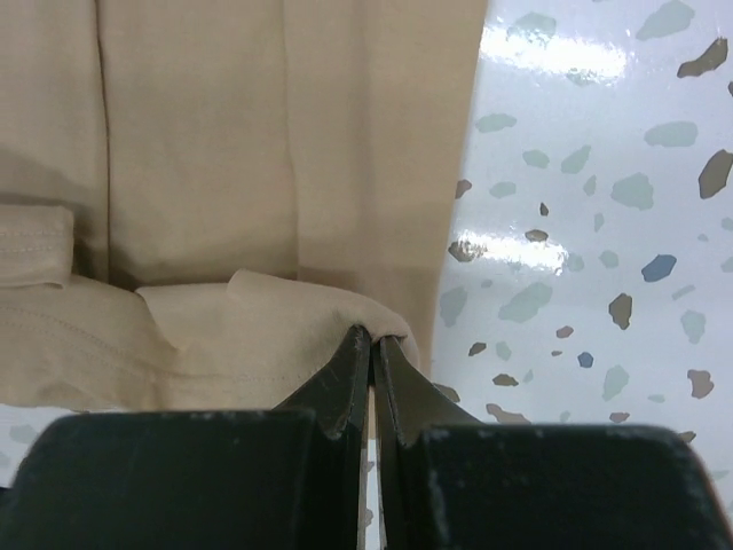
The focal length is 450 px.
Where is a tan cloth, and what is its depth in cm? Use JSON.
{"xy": [286, 134], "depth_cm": 19.5}
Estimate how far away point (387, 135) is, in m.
0.192
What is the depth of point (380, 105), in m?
0.188
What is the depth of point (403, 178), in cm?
19.8
